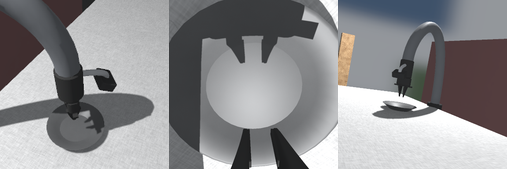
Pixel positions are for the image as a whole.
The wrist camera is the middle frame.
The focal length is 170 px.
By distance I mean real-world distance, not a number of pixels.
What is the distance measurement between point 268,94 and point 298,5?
0.08 meters

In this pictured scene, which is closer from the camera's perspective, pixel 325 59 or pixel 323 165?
pixel 325 59

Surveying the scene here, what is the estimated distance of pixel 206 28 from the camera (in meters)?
0.12

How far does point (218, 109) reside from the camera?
0.560 feet

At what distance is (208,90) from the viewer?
16.1 cm

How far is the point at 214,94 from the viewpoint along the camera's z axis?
0.16 m

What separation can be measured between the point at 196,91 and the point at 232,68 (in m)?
0.04

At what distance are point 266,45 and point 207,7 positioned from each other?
54 mm

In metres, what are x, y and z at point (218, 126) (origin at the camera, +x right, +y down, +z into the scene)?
(-0.035, 0.042, 0.175)

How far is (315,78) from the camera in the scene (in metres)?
0.15

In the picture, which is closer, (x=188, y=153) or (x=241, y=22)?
(x=241, y=22)

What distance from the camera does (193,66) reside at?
14.3cm

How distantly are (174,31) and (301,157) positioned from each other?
19.1cm

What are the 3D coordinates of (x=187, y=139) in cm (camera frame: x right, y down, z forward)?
(-6.2, 5.2, 16.3)

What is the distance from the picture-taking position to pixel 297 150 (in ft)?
0.58

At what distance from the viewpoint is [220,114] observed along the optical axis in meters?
0.17
